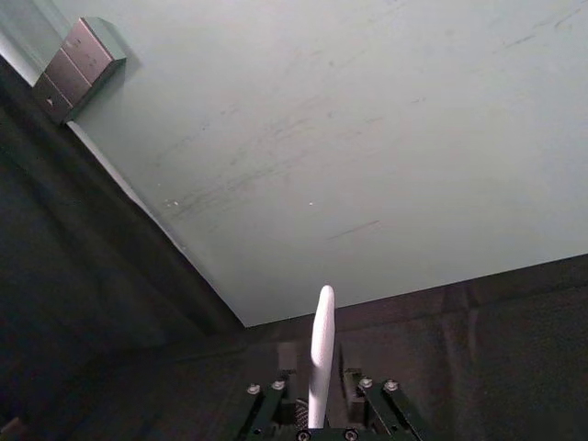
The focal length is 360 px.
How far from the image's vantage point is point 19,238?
2.573 ft

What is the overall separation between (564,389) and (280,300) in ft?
2.418

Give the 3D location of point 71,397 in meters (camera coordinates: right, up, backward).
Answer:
(-0.450, -0.358, -0.726)

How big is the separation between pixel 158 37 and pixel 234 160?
26.4cm

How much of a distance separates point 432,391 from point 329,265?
0.530 m

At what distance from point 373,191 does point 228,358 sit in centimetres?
39.3

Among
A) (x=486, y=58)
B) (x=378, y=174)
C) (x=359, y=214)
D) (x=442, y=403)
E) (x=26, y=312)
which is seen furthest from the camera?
(x=26, y=312)

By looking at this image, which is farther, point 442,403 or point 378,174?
point 378,174

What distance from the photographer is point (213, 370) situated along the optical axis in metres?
0.498

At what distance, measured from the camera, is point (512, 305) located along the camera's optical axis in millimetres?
317

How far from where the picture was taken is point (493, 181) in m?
0.603

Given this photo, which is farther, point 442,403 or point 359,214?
point 359,214

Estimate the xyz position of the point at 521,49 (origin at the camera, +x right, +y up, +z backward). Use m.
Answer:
(0.315, 0.238, -0.495)

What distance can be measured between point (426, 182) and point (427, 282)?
0.233 meters

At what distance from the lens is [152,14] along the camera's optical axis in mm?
641

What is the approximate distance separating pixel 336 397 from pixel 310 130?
0.461 meters

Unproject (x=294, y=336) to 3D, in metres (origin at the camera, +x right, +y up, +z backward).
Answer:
(0.002, -0.146, -0.455)

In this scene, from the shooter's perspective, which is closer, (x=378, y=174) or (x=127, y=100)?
(x=378, y=174)

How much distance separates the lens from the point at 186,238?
3.083 ft

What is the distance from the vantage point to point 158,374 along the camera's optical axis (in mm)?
586

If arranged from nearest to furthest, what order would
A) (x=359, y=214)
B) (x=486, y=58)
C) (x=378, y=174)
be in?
(x=486, y=58) → (x=378, y=174) → (x=359, y=214)

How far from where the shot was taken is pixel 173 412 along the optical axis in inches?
18.64

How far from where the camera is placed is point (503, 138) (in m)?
0.562
